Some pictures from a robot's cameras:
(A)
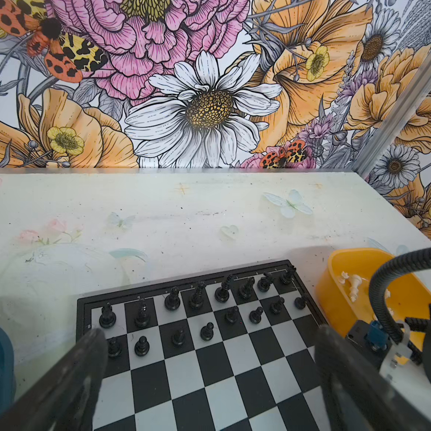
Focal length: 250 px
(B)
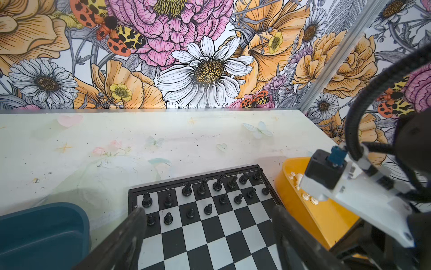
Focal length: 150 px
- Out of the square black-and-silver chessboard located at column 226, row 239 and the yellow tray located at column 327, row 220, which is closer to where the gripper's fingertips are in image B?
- The square black-and-silver chessboard.
